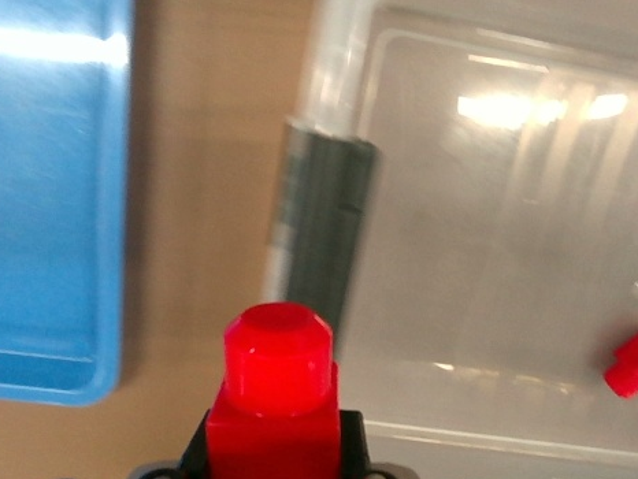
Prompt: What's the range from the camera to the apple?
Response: Not found

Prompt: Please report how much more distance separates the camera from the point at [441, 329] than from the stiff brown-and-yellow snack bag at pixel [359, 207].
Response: Stiff brown-and-yellow snack bag not visible

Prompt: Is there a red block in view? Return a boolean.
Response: True

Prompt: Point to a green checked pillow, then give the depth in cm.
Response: Green checked pillow not visible

